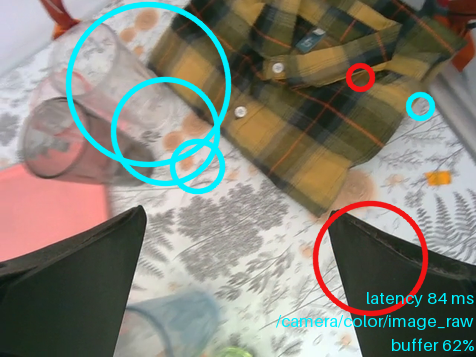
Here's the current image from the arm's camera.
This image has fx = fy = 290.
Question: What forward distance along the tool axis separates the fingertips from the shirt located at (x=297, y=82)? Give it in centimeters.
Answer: 21.7

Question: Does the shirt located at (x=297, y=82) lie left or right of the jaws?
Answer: right

